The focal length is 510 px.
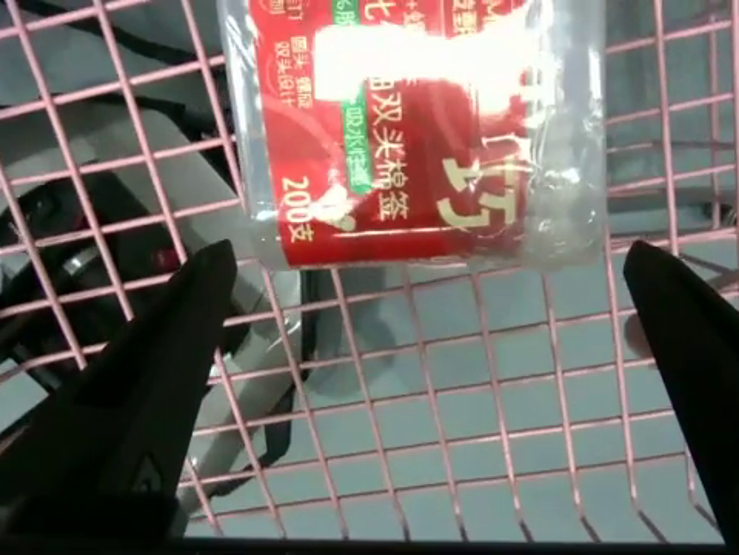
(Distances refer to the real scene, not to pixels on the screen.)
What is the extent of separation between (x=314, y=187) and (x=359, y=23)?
38 millimetres

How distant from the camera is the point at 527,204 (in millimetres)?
122

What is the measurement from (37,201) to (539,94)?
703mm

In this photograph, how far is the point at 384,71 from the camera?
0.12 m

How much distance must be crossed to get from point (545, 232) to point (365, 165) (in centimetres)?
4.7

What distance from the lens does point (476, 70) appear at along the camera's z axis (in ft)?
0.37

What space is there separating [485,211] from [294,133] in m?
0.05

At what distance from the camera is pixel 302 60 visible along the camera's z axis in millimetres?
115

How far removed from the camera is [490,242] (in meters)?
0.13

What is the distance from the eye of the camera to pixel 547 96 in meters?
0.11

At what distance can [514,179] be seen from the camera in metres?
0.12

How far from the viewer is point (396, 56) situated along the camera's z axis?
113 mm

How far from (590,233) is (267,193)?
3.19 inches

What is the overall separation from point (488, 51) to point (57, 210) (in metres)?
0.69

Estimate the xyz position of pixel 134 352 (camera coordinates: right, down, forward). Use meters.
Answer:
(-0.045, 0.014, 0.097)

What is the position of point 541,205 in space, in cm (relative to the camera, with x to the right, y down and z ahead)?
(4.1, -1.7, 12.2)

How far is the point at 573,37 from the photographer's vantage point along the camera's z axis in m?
0.11

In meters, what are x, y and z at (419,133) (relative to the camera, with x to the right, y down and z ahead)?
(0.011, -0.033, 0.118)
